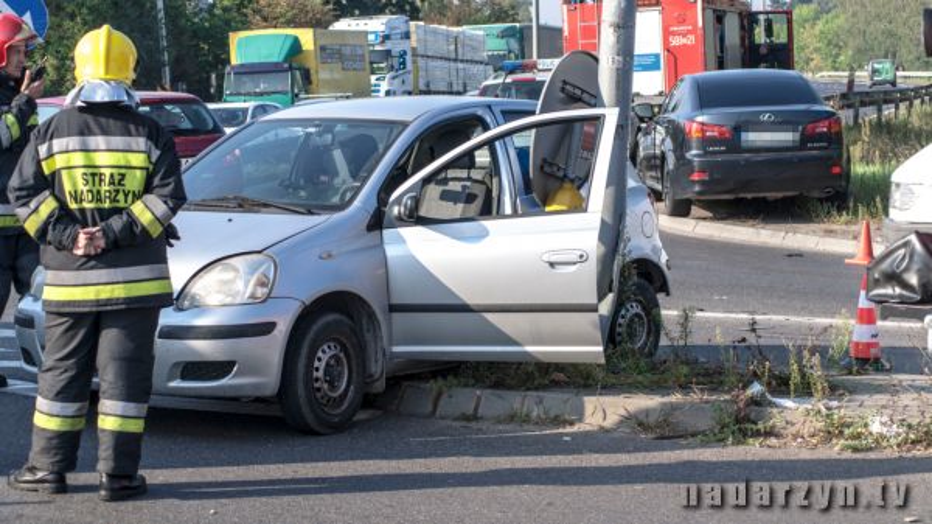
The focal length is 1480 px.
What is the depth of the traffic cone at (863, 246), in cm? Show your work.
Edge pixels: (869, 220), (850, 264)
Physical size ≈ 42.6 cm
Apparent size = sqrt((869 - 850)^2 + (264 - 220)^2) = 48 px
Depth = focal length * physical size / apparent size = 1480 * 42.6 / 48 = 1313.5 cm
